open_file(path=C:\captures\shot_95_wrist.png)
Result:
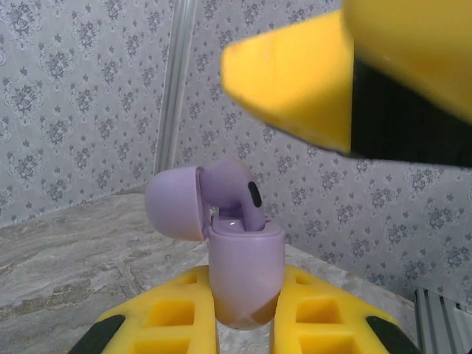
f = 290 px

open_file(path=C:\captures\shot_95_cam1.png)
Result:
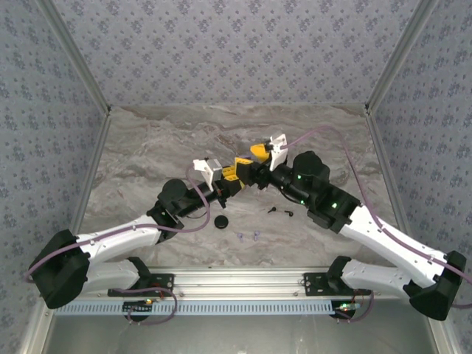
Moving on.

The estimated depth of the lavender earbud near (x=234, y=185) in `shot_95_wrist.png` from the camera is 74 millimeters.
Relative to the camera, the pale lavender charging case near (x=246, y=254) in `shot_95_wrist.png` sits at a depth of 67 millimeters.
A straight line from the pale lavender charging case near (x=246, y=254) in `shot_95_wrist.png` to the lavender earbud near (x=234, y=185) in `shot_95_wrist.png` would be 17 millimeters long.
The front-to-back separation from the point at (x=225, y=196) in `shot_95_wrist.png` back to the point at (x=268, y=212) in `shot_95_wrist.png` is 694 millimeters.
